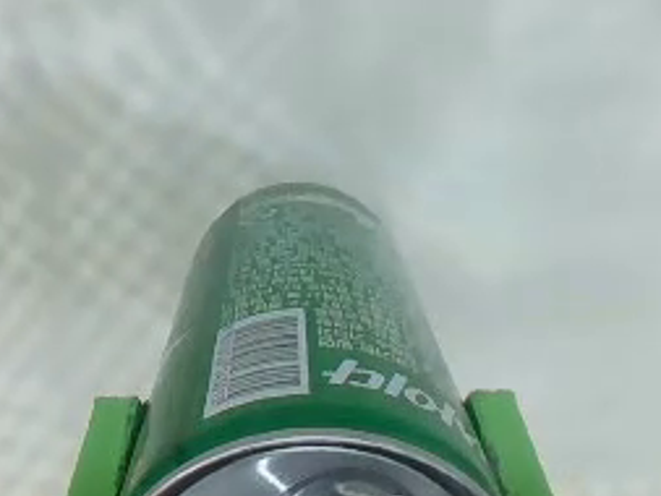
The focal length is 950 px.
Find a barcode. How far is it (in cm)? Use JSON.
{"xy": [259, 364], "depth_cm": 12.2}
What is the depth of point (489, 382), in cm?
24.1
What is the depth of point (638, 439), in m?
0.246
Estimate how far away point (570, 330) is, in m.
0.237
